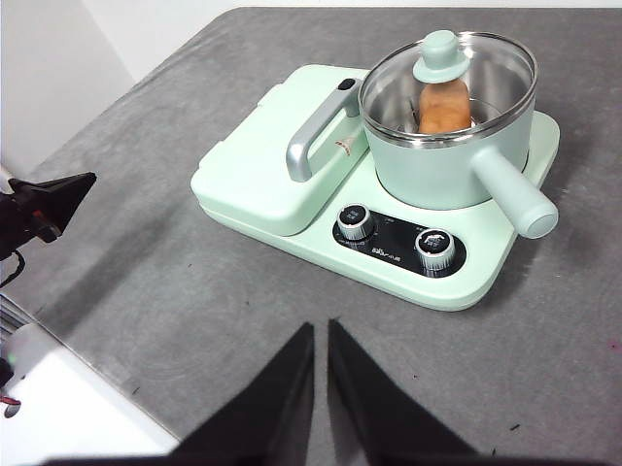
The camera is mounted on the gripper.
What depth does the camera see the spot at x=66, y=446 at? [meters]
0.437
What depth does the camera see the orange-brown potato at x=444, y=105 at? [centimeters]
39.2
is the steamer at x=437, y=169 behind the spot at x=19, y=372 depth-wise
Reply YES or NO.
NO.
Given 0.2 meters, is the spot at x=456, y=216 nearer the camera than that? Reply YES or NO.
NO.
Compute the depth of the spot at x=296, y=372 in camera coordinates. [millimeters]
91
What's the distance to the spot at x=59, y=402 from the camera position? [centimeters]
47.2
